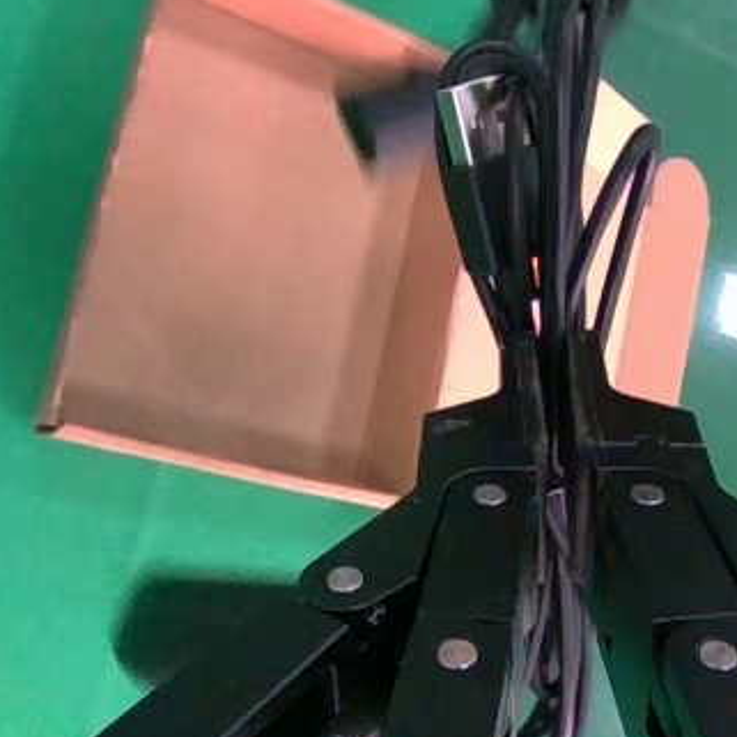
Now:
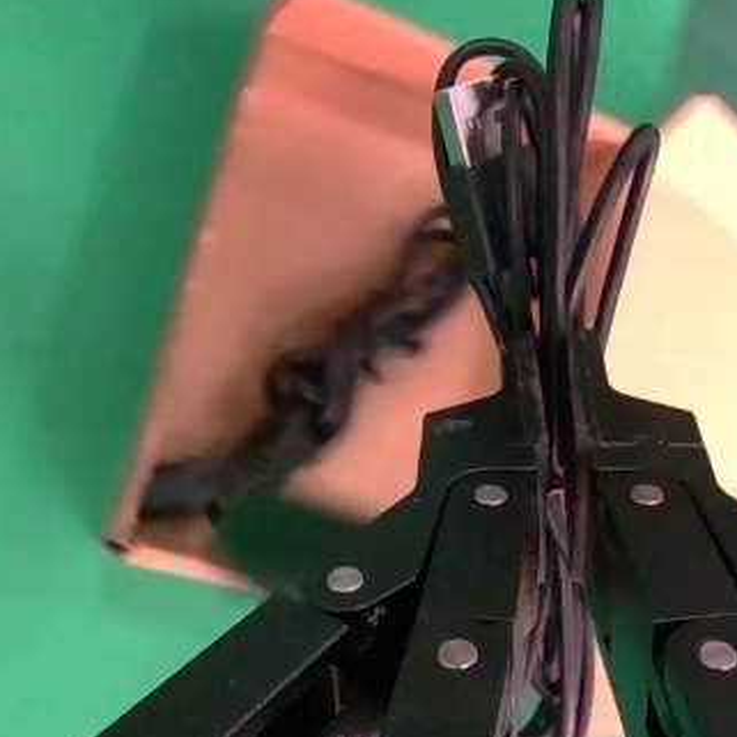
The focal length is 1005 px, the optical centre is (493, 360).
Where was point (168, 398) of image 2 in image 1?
[88, 301]
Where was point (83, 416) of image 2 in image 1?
[6, 328]
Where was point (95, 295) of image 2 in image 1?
[15, 221]
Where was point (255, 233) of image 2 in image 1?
[163, 167]
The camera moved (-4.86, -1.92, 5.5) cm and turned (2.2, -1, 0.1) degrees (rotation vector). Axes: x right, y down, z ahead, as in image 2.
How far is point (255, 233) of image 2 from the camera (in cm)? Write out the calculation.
Same point in image 1: (163, 167)
Lens distortion: small
Without the rotation = (163, 167) rotated by (-2.2, 1, -0.1) degrees = (184, 208)
Disparity in x = 184 - 255 = -71 px
Pixels from centre = 184 - 493 = -309 px
Depth = (focal length * move right - pixels from centre * move ahead) / disparity = (1005 * (-4.86) - (-309) * 5.5) / (-71) = (-4884.3 - (-1699.5)) / (-71) = -3184.8 / (-71) = 44.9 cm
